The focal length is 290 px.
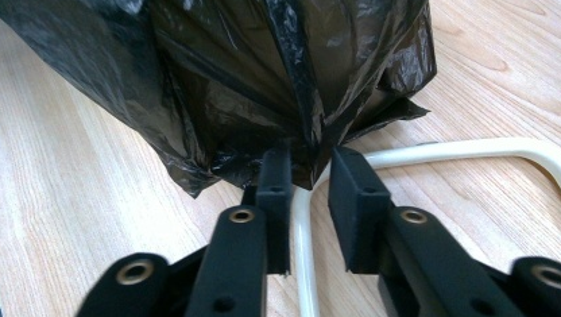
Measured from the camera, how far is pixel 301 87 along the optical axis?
8.6cm

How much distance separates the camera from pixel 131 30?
0.062 metres

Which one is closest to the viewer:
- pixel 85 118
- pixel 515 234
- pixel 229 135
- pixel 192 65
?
pixel 192 65

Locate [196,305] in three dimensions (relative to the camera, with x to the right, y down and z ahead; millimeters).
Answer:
(-14, 24, 47)

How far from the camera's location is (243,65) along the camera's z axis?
0.082 meters

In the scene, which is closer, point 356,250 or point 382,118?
point 356,250

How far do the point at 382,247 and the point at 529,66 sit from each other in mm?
215

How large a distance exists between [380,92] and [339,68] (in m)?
0.070

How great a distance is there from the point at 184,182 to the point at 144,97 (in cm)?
6.3

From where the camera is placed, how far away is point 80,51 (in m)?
0.066

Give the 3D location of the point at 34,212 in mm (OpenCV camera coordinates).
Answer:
(-159, 35, 188)

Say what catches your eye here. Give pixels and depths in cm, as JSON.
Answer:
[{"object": "bag", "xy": [266, 82], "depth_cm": 8.7}]

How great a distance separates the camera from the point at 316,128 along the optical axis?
0.323 ft

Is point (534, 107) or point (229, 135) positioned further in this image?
point (534, 107)

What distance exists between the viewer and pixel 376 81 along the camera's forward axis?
0.337 feet

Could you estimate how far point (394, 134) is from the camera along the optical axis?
0.625 feet

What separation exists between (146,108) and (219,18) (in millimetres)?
31

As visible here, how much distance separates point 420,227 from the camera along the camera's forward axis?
66mm
